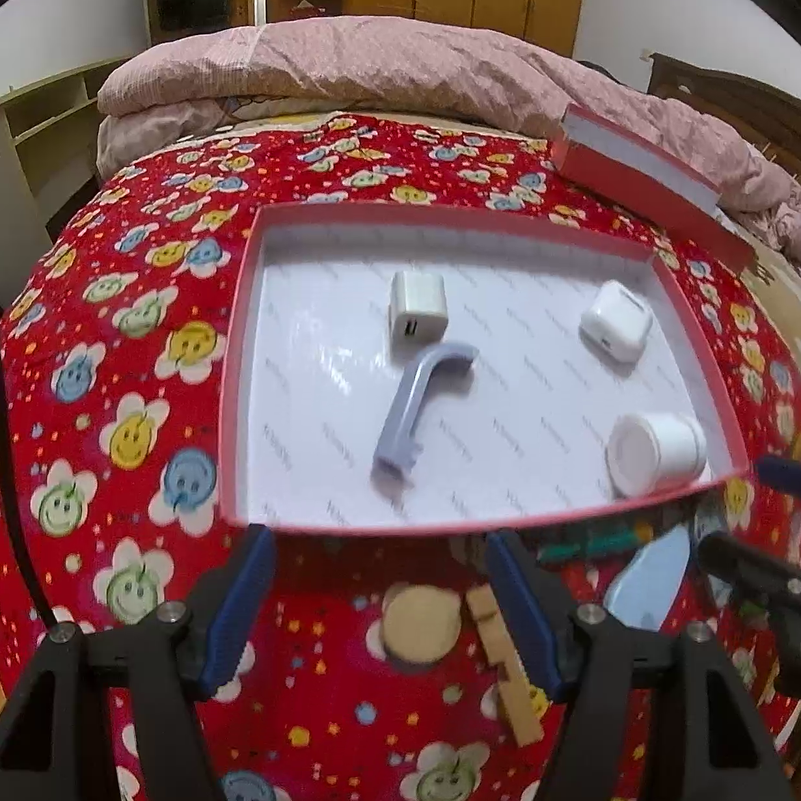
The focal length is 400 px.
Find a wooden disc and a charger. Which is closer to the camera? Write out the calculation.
Wooden disc: pixel (419, 623), depth ≈ 13.9 cm
Charger: pixel (419, 304), depth ≈ 17.7 cm
Comparison: 13.9 < 17.7
Closer: wooden disc
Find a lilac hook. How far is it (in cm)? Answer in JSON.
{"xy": [414, 408], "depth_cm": 16.4}
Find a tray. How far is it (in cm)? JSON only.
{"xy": [239, 350], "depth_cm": 16.4}
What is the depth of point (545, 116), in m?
0.50
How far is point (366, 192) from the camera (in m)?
0.27
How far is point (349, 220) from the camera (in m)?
0.20
